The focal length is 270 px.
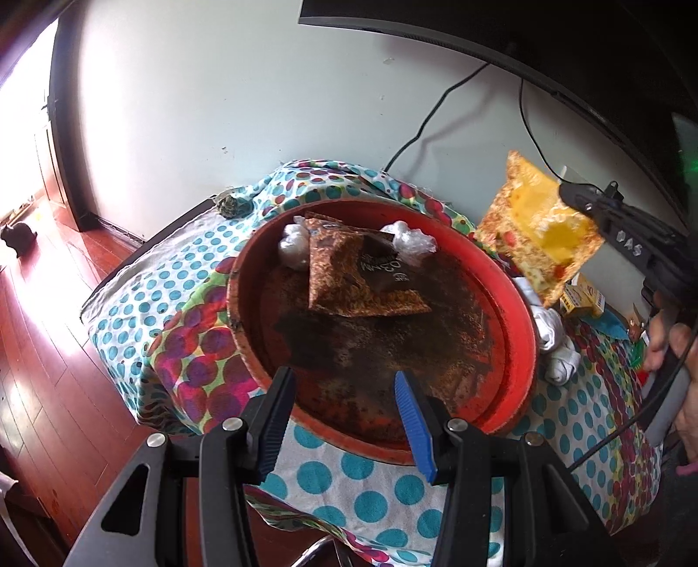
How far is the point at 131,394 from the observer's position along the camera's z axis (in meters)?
0.32

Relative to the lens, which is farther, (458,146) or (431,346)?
(458,146)

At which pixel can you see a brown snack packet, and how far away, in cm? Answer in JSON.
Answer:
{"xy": [354, 279], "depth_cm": 23.2}

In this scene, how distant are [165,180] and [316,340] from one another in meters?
0.87

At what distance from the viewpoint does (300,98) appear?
0.42m

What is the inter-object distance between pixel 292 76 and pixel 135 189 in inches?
33.52

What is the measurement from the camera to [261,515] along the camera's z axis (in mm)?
241

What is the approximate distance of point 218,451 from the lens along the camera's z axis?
61 mm

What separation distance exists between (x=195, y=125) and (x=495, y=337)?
82.0 centimetres

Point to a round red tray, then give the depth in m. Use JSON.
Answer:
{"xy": [515, 314], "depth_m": 0.279}

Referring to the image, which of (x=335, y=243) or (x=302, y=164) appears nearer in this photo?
(x=335, y=243)

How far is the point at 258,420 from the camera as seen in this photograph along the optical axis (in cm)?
7.8

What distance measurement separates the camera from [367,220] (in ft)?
1.20

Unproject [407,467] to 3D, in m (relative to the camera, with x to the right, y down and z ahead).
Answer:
(0.048, 0.126, 0.172)

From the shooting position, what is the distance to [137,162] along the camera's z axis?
0.68 meters

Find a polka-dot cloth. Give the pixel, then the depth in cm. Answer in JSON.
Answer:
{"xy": [332, 480], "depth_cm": 15.9}

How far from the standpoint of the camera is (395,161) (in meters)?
0.46

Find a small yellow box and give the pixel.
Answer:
[583, 299]

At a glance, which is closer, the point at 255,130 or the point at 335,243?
the point at 335,243

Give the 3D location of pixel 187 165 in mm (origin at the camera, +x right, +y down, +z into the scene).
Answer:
(-472, -407, 628)

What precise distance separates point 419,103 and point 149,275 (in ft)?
1.97
